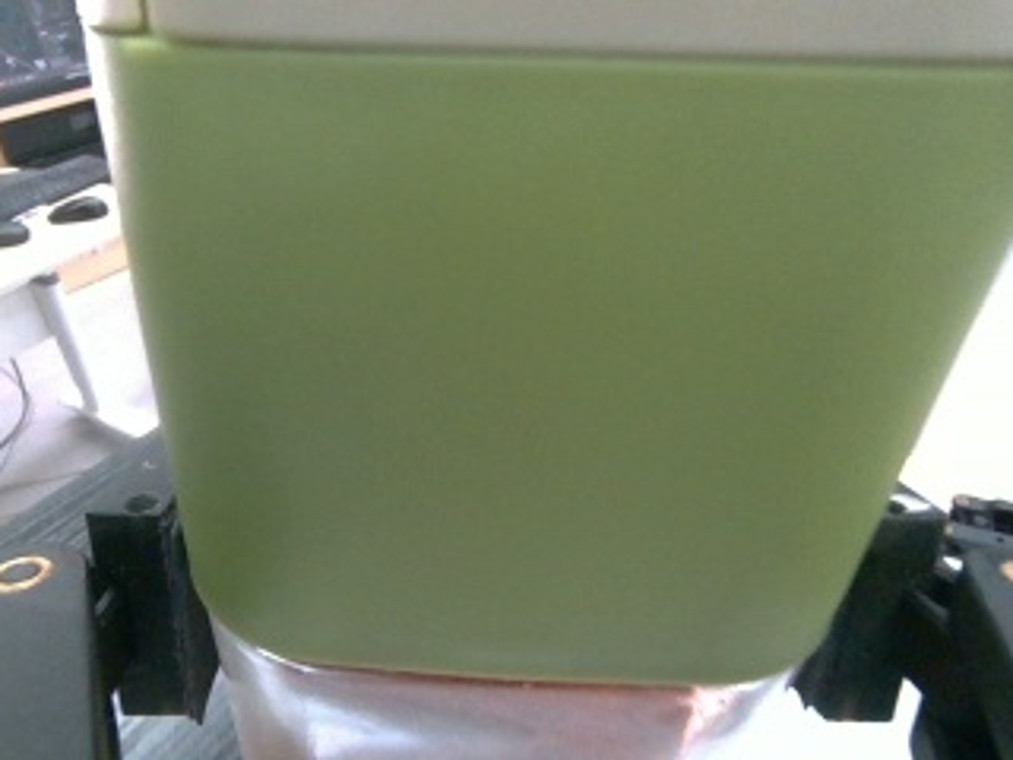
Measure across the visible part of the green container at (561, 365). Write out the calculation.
Physical size ≈ 5.9 cm
Edge pixels: (147, 343), (960, 343)
Apparent size = 960 - 147 = 813 px
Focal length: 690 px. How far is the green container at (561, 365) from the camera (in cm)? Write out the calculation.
Distance = focal length × physical size / apparent size = 690 × 5.9 / 813 = 5.0 cm
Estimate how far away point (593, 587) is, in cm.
6.1
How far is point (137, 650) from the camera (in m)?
0.08
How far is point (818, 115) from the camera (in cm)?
4.0
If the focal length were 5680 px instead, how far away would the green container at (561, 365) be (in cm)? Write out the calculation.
Distance = focal length × physical size / apparent size = 5680 × 5.9 / 813 = 41.2 cm
